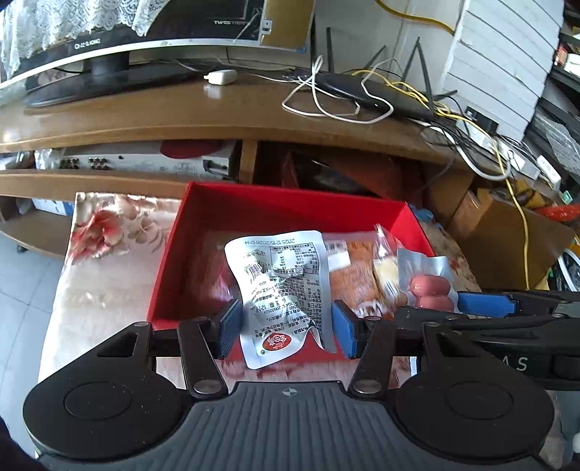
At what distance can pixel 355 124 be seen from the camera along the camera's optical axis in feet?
1.160

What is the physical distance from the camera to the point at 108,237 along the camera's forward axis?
0.981 feet

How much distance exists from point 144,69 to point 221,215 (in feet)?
1.472

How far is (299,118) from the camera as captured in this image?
332 millimetres

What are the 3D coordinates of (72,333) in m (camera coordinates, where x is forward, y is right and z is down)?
(0.203, -0.225, 0.093)

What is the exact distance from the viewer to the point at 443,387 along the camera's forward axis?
0.176ft

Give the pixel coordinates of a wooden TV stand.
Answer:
[218,119]

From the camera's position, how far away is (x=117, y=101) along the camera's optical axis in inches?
12.95

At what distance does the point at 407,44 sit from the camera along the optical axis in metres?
0.524

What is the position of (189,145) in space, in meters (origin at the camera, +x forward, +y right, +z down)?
(0.359, -0.146, -0.144)

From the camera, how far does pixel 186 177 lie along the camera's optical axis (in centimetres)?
33.7

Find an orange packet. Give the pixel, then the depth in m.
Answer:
[352,274], 0.277 m

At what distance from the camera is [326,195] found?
32.3 centimetres

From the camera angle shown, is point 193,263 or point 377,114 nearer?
point 193,263

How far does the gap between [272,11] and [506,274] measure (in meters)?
0.744

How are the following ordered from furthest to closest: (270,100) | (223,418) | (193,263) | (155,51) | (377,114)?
(155,51), (377,114), (270,100), (193,263), (223,418)

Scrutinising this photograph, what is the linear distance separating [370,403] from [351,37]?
2.446ft

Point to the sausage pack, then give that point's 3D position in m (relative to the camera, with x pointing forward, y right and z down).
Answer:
(429,285), at (0.168, 0.096, 0.029)

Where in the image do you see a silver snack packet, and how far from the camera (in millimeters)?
(283,285), 150 millimeters

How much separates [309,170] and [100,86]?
0.445 meters

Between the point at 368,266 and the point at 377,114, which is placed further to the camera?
the point at 377,114

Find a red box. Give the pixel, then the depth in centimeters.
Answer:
[254, 203], 32.1 centimeters

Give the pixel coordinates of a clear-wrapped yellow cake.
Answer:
(385, 269)
